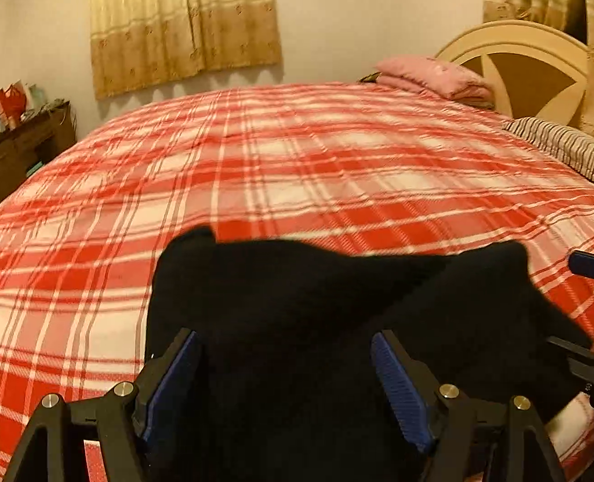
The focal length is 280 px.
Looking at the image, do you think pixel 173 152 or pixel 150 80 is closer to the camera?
pixel 173 152

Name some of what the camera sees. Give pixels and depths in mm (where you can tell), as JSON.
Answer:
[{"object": "red plaid bed", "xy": [281, 163], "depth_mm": 385}, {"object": "striped pillow", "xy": [576, 158]}, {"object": "cream headboard", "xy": [522, 63]}, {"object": "folded pink blanket", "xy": [431, 77], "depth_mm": 1005}, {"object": "wooden cabinet", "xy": [4, 158]}]

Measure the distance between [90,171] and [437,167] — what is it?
623mm

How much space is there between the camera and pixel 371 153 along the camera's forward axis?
41.3 cm

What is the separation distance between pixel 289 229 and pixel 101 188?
1.092 feet

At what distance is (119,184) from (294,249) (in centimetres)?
36.6

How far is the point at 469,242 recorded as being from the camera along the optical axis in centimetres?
23.8

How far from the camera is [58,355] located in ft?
0.48

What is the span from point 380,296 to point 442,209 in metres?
0.20

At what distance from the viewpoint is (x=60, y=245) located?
0.806ft

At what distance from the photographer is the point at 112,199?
0.33 metres

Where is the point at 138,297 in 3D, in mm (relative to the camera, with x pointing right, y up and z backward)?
(-127, -45, -195)

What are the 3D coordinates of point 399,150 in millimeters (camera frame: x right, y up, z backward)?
(172, 153, -429)

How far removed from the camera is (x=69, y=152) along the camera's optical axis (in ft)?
1.76

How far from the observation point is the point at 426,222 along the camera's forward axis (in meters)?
0.26

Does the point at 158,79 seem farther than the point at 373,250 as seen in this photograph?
Yes

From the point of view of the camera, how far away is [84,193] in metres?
0.35

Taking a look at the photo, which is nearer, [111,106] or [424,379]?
[424,379]
